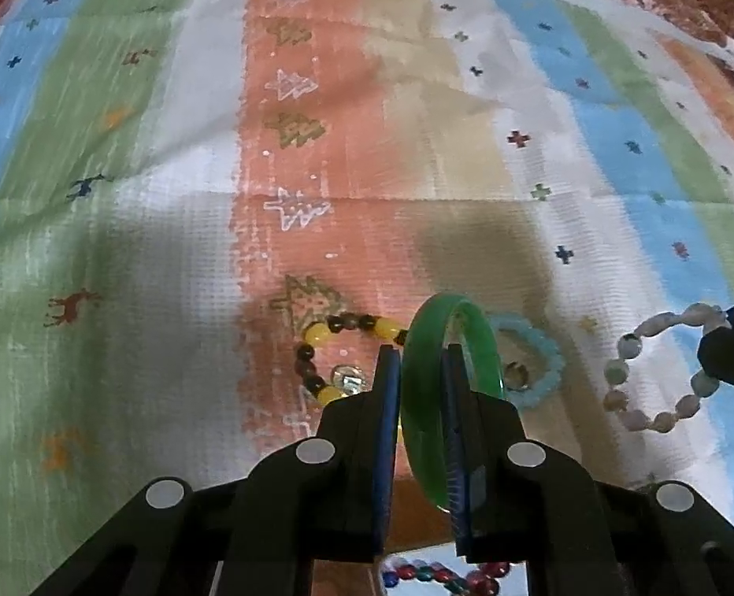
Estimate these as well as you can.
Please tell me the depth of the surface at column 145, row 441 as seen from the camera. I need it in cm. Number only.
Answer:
22.2
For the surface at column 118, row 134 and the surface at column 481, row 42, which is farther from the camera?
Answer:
surface at column 481, row 42
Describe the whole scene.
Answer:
A black two-jaw gripper holds a green bangle above a colourful striped cloth with small printed motifs. Several beaded bracelets lie on the cloth, including a yellow and black one, a light blue one and a pale one. At the bottom edge, more colourful beads rest on a pale surface beside something brown.
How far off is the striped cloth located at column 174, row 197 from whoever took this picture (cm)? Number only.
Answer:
29.3
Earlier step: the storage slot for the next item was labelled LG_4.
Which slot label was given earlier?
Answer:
The slot label given earlier was LG_4.
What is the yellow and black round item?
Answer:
It is a beaded bracelet.
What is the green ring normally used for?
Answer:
It is normally worn around the wrist as jewellery.
